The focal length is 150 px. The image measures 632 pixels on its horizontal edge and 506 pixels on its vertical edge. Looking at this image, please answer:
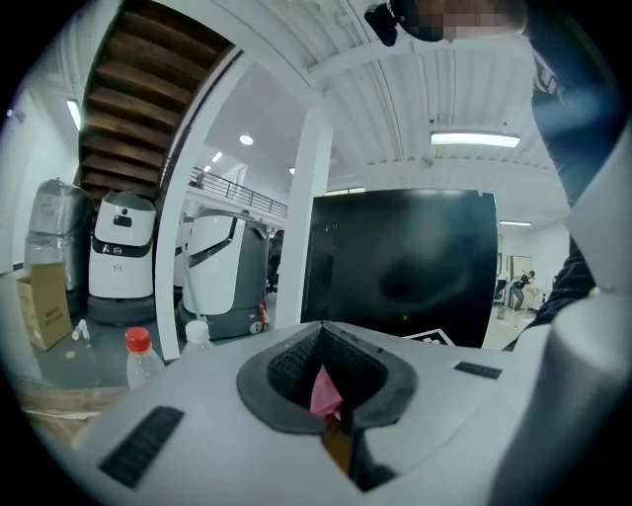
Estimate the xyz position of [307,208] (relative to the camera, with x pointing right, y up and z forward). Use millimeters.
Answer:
(-89, 324, 1157)

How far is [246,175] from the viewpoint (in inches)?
246.88

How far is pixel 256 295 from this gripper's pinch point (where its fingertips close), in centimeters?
135.6

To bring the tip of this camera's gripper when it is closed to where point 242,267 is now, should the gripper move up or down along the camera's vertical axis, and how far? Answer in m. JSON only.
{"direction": "down", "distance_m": 0.103}

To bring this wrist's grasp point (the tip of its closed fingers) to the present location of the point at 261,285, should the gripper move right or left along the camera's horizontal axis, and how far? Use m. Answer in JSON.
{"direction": "left", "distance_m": 0.546}

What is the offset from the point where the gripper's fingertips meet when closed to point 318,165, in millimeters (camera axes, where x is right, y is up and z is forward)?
(-11, 779, 1090)

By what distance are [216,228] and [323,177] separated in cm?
99.5

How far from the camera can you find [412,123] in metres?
1.427

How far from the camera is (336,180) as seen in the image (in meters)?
6.586

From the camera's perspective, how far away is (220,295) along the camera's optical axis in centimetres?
102.1

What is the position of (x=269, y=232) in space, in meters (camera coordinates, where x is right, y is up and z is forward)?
(-0.474, 0.154, 1.379)

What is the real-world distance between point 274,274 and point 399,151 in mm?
2961

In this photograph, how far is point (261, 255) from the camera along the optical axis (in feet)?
4.335

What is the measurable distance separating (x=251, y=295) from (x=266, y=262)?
0.330m

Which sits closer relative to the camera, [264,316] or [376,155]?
[264,316]

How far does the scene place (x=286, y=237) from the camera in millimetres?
1255

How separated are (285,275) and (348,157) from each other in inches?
81.37

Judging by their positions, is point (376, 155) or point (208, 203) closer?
point (376, 155)

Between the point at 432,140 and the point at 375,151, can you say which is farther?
the point at 375,151

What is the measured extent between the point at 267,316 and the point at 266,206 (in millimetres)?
6882

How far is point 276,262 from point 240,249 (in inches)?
50.32

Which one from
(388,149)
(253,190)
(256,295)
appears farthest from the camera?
(253,190)

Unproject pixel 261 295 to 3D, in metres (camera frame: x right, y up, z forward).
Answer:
(-0.541, -0.434, 1.317)

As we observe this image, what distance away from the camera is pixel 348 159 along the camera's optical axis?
86.86 inches

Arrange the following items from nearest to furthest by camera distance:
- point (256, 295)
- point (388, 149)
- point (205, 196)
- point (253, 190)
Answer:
1. point (256, 295)
2. point (388, 149)
3. point (205, 196)
4. point (253, 190)

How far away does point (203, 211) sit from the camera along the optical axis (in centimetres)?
98.8

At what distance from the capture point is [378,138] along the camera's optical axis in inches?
74.43
